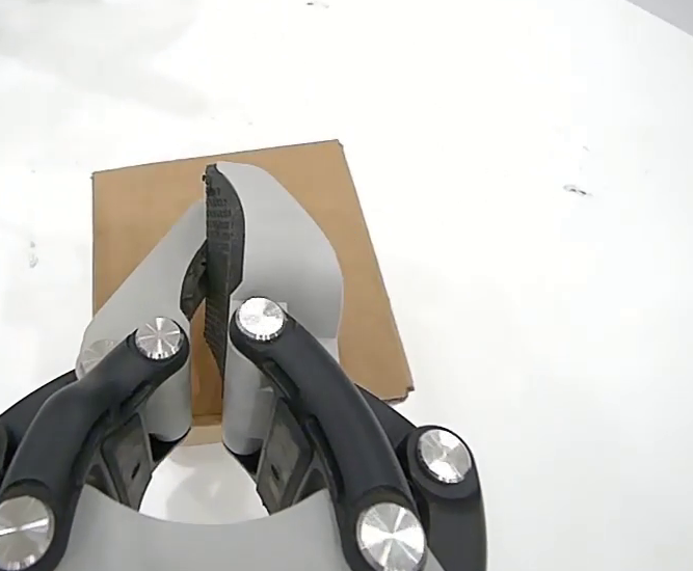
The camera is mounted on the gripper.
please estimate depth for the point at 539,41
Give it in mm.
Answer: About 296 millimetres.
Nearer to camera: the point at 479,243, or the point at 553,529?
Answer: The point at 553,529.
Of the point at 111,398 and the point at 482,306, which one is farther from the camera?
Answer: The point at 482,306.
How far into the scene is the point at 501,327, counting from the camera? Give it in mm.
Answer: About 236 millimetres.
